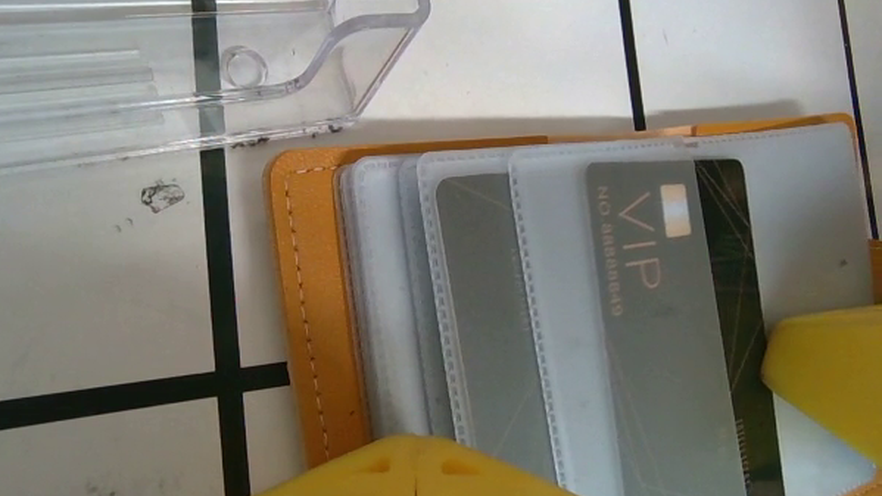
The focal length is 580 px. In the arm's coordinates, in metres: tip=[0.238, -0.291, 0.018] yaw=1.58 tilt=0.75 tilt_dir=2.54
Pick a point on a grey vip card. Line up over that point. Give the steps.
Grey vip card: at (494, 337)
Where the gripper would land: (387, 452)
Offset right in the picture: about 0.011 m
Offset up in the picture: about 0.020 m
Picture right, in the arm's axes = (cos(yaw), sin(yaw)) = (cos(1.58), sin(1.58)) = (-0.009, 1.000)
Picture up, in the arm's axes = (-sin(yaw), cos(yaw)) = (-1.000, -0.009)
Move = offset right * picture right + offset up * picture up = 0.011 * (-0.009, 1.000) + 0.020 * (-1.000, -0.009) = (-0.020, 0.011) m
Goal = tip + move = (0.238, -0.291) + (-0.020, 0.011) = (0.218, -0.280) m
Length of the move = sqrt((-0.020)^2 + 0.011^2) = 0.023 m
Lined up to begin with (within 0.02 m)? 0.023 >= 0.02, so no
